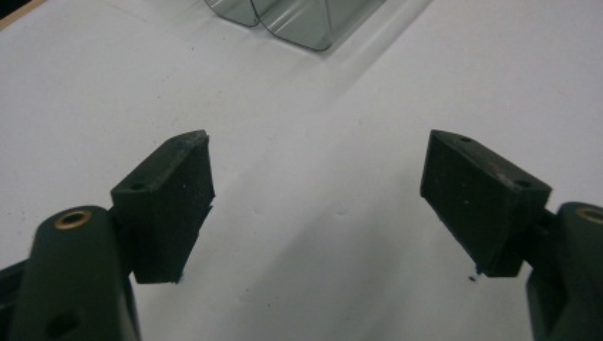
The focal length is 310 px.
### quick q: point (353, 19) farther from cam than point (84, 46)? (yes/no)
No.

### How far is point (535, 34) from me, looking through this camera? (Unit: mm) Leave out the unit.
154

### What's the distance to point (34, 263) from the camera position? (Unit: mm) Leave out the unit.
57

